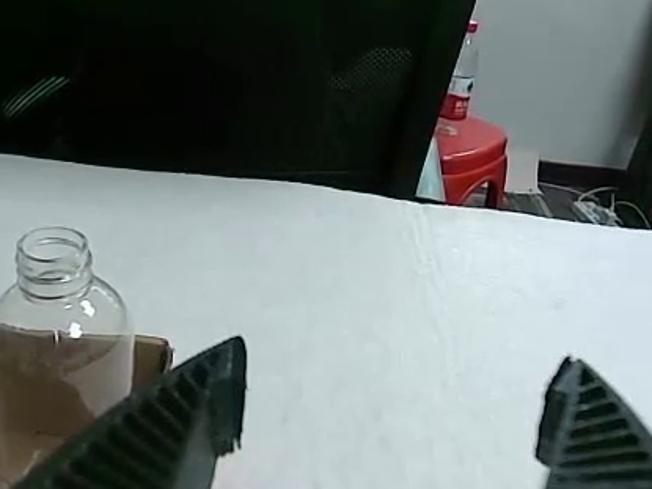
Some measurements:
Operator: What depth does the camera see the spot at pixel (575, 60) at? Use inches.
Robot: approx. 81.0 in
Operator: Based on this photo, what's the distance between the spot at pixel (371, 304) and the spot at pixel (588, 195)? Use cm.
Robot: approx. 195.1 cm
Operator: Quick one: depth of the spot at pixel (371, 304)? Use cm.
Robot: approx. 37.2 cm
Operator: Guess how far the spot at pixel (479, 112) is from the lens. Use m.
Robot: approx. 2.136 m
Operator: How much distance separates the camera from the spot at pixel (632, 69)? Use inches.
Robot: approx. 81.6 in
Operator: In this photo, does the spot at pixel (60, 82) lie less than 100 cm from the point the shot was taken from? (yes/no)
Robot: yes
